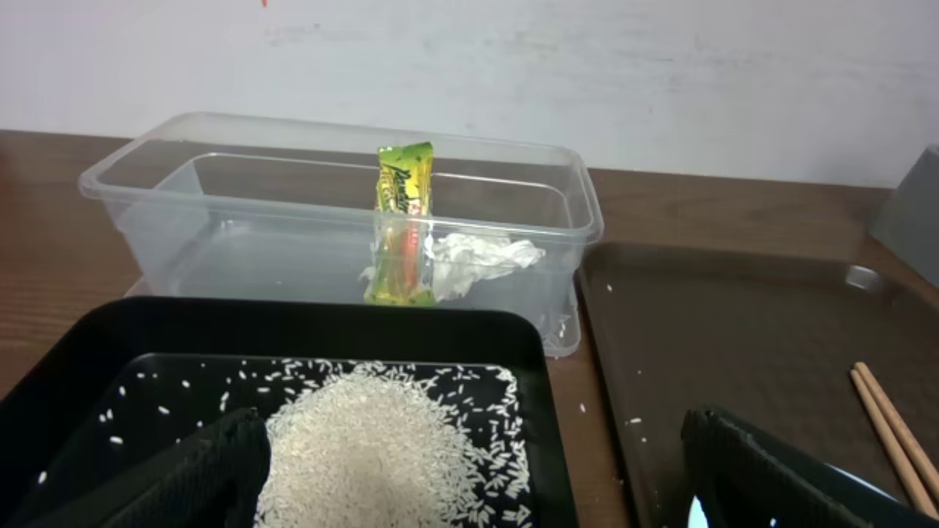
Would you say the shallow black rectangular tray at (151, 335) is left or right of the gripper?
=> Left, no doubt.
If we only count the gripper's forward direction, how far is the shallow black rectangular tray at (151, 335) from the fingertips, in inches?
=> Approximately 7.0in.
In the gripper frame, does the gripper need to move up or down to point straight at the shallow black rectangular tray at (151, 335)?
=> Shift down.
